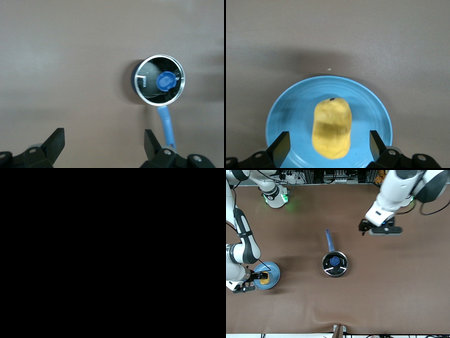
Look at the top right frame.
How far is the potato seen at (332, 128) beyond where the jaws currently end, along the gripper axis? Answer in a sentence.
The fingertips would draw level with the potato seen at (332, 128) after a forward move of 1 in.

